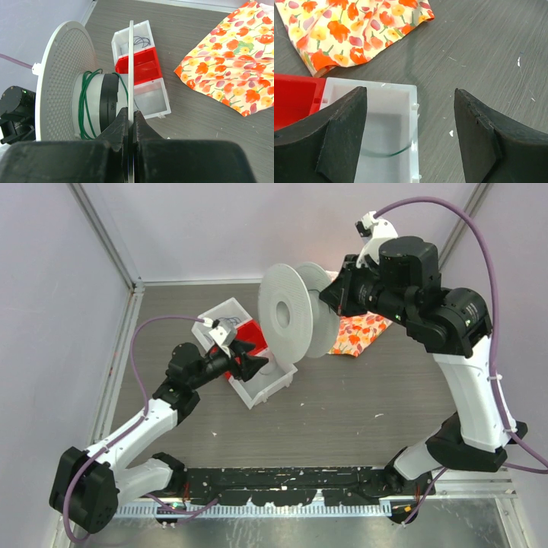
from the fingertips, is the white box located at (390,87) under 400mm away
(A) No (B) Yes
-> B
